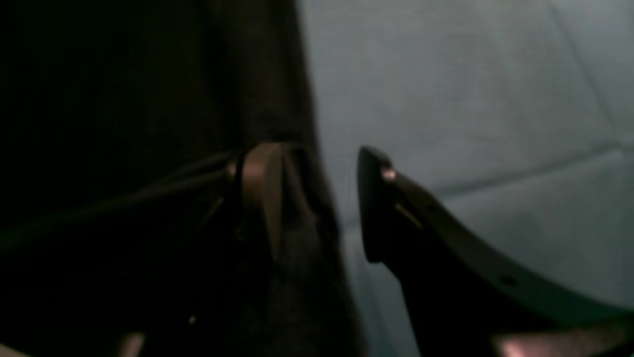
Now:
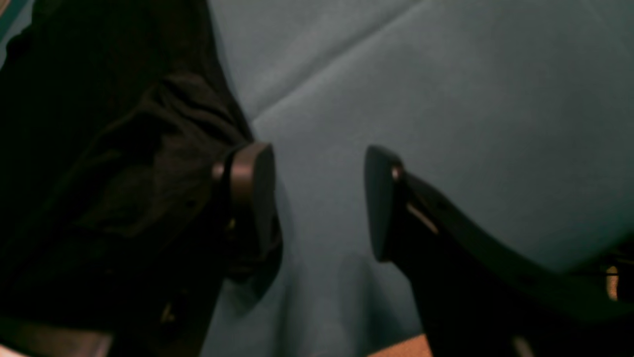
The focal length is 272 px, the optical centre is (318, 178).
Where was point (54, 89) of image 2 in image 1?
[16, 81]
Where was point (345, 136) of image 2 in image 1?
hidden
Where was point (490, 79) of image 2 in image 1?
[588, 267]
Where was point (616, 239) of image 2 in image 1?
out of view
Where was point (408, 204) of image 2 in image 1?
on the gripper
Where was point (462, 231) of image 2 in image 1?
on the gripper
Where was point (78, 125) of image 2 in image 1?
[46, 152]
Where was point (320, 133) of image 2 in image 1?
hidden
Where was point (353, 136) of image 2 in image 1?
hidden
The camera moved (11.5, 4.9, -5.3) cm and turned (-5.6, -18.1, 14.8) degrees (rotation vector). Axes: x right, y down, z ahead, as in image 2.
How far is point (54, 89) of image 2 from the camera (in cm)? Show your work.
In image 1: (16, 81)
Lens distortion: too large to triangulate
Depth by eye ≈ 24.6 cm
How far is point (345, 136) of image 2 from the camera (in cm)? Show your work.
In image 1: hidden, so can't triangulate
Depth by eye ≈ 17.9 cm
